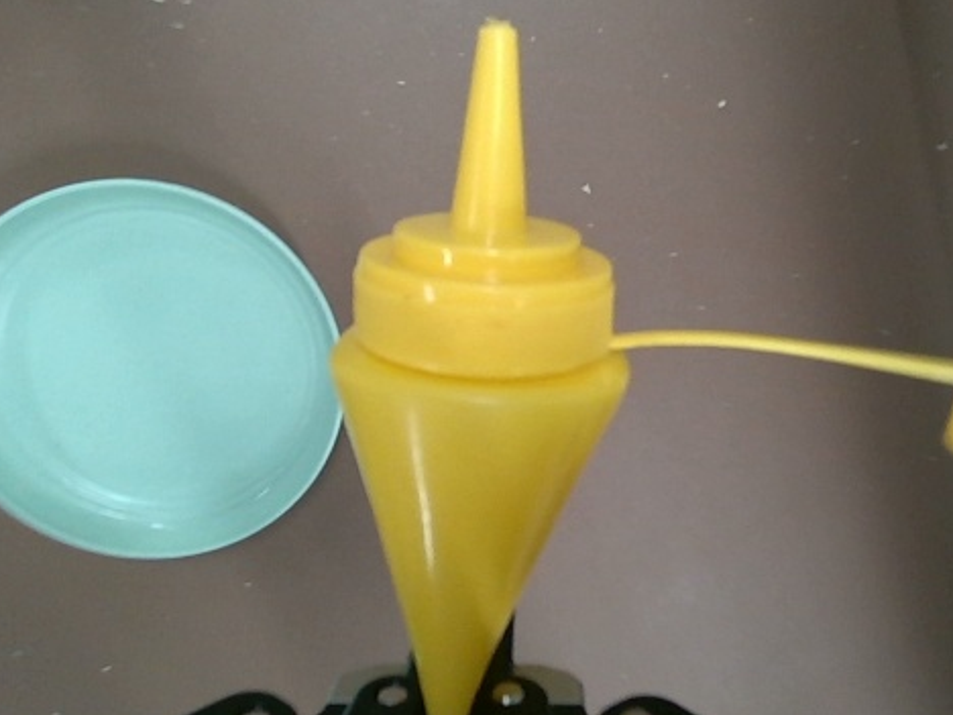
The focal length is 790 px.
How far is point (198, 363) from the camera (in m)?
0.417
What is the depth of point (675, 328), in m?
0.461
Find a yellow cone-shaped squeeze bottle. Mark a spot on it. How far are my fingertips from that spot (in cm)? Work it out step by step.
Where the fingertips would meet: pixel (474, 636), depth ≈ 16.4 cm
Yellow cone-shaped squeeze bottle: pixel (477, 371), depth ≈ 10.4 cm
Forward = object depth - fingertip depth = 10.4 - 16.4 = -6.0 cm
Right of the fingertips ≈ 0.4 cm
Down from the fingertips ≈ -5.7 cm
Straight-line distance = √(forward² + right² + down²) = √((-6.0)² + 0.4² + (-5.7)²) = 8.3 cm
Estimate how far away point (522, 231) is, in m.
0.109
